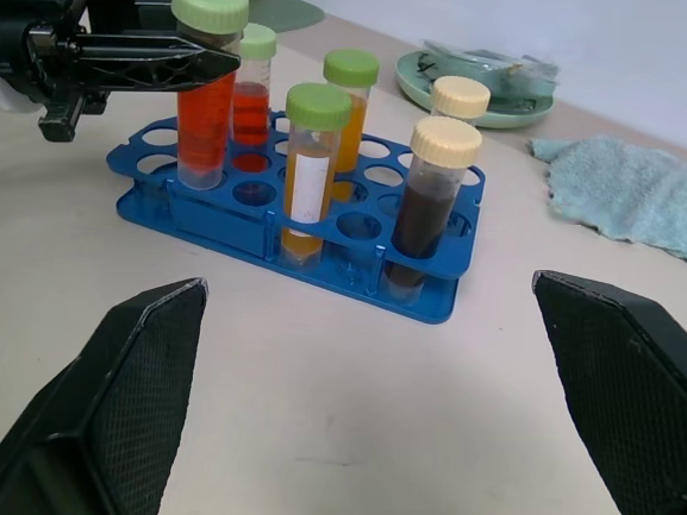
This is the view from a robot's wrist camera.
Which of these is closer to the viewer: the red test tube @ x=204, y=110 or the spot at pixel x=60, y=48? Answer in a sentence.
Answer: The red test tube @ x=204, y=110 and the spot at pixel x=60, y=48 differ in depth, and the closer of them is the spot at pixel x=60, y=48.
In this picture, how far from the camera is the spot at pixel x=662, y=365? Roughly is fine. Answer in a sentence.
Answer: The distance between the camera and the spot at pixel x=662, y=365 comes out to 7 cm.
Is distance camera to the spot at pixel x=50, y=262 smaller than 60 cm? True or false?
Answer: true
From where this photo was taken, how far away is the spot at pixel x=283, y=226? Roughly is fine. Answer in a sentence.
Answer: Relative to the camera, the spot at pixel x=283, y=226 sits at a depth of 28 cm.
